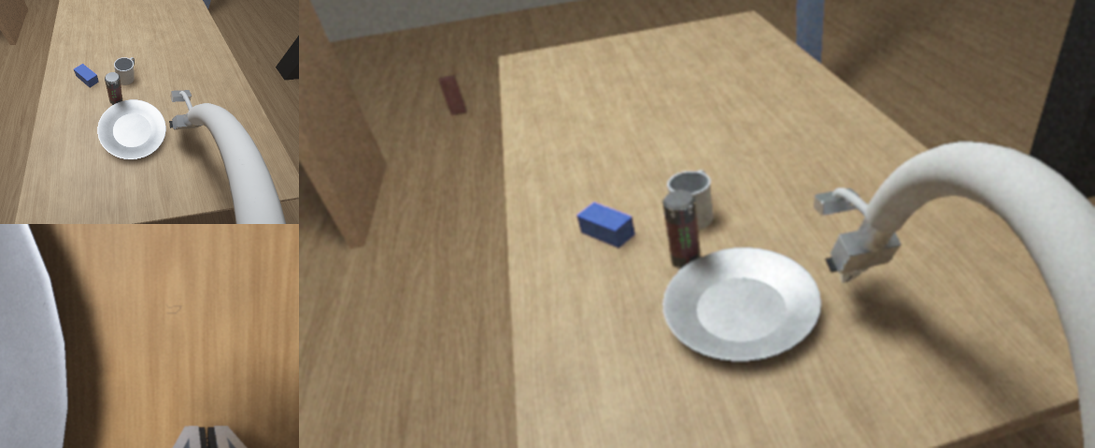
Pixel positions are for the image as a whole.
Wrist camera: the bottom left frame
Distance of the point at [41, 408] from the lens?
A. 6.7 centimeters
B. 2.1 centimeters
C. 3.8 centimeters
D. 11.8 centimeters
D.

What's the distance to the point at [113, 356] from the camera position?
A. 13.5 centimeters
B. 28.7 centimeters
A.

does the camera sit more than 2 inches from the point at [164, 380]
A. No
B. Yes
B.

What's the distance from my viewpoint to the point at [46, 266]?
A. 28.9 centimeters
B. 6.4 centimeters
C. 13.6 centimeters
C.

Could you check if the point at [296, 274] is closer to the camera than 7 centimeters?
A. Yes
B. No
B.

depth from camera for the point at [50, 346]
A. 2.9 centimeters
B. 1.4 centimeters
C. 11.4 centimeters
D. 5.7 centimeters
C.

